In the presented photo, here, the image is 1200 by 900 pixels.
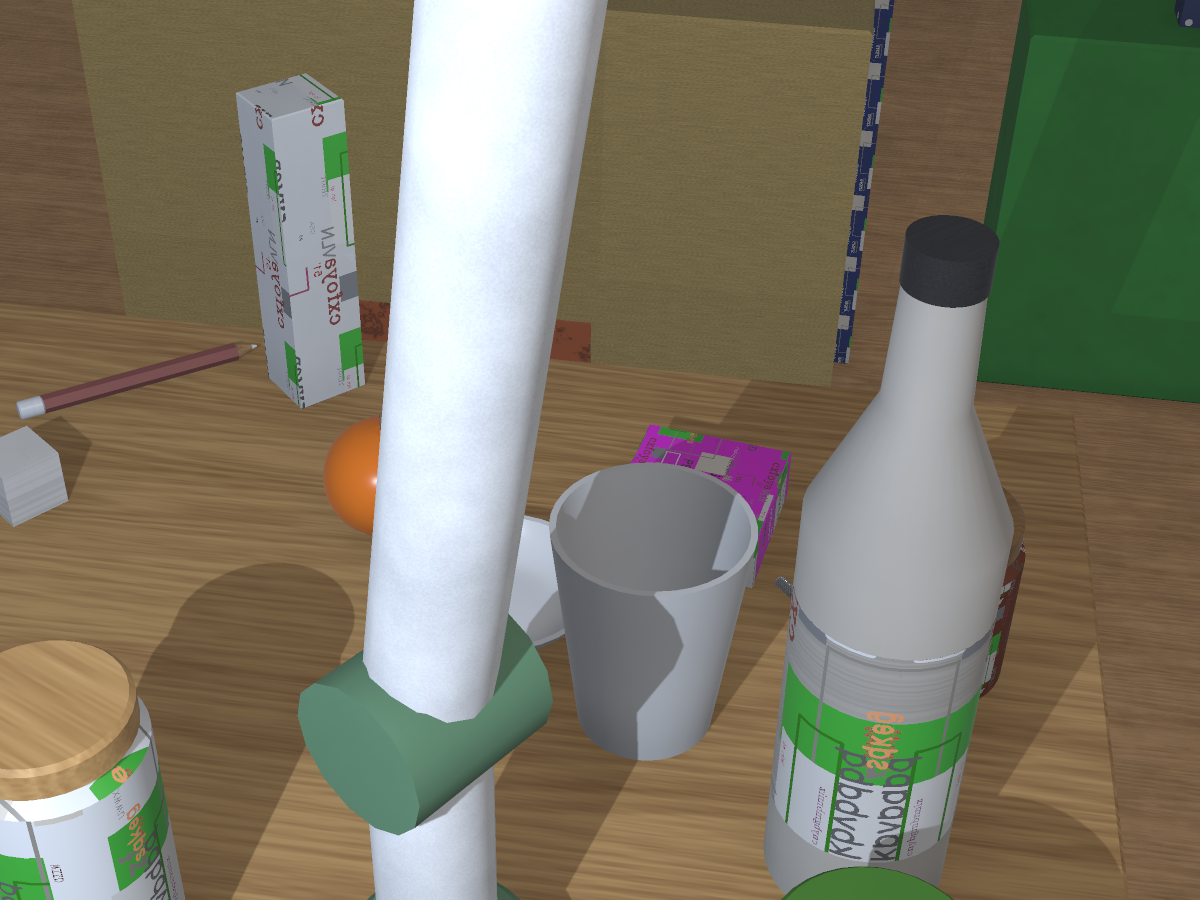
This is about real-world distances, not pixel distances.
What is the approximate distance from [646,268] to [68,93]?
5.021 ft

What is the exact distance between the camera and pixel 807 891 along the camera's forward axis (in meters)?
0.588

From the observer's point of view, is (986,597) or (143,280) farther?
(143,280)

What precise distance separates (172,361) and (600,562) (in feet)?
1.137

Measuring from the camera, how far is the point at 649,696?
75.0 cm

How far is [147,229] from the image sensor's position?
211.6cm

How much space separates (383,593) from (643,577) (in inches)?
11.48

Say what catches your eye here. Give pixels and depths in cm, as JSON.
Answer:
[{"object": "cup", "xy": [650, 637], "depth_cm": 72.3}, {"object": "block", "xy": [28, 476], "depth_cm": 89.6}]

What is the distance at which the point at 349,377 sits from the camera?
1001mm

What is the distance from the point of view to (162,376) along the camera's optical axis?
1005 millimetres

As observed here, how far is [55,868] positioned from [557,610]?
1.024ft

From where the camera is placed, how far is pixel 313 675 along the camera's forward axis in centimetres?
82.2

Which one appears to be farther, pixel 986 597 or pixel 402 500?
pixel 986 597

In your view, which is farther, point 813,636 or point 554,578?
point 554,578

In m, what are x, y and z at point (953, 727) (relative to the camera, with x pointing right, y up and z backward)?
(0.132, -0.104, -0.653)

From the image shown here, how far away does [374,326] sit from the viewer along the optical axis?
214.9cm

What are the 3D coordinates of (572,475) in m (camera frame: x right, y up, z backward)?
(-0.015, -0.014, -0.948)

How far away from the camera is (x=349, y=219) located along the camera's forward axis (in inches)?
37.17
